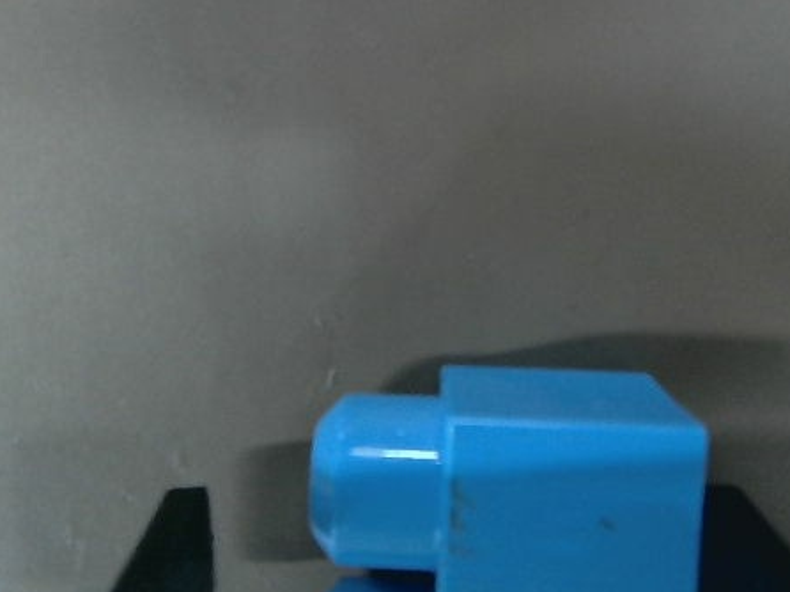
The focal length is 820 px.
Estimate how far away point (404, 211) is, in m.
0.148
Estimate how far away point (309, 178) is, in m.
0.148
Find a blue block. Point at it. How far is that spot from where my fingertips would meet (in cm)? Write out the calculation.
Where the fingertips would meet: at (459, 507), depth ≈ 16.0 cm
Blue block: at (539, 488), depth ≈ 11.9 cm
Ahead = object depth − fingertip depth = 11.9 − 16.0 = -4.1 cm
Right of the fingertips ≈ 0.8 cm
Down from the fingertips ≈ -1.8 cm
Distance = √(ahead² + right² + down²) = √((-4.1)² + 0.8² + (-1.8)²) = 4.5 cm
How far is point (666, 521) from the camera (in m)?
0.118
